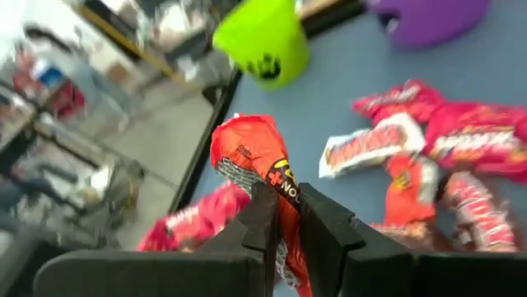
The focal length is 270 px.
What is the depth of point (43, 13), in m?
3.96
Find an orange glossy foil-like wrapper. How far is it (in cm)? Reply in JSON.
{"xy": [249, 159], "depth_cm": 9.8}
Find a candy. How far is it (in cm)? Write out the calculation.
Pixel: (357, 149)
Edge pixels: (320, 158), (419, 129)
Size in pixels = √((419 - 320)² + (158 - 129)²) = 103 px
Real size ≈ 9.4 cm
Distance from the camera = focal length · real size / size in pixels = 270 · 9.4 / 103 = 24.6 cm
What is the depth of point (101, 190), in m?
2.62
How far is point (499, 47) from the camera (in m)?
0.26
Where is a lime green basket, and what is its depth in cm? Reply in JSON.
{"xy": [258, 34], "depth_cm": 38.1}
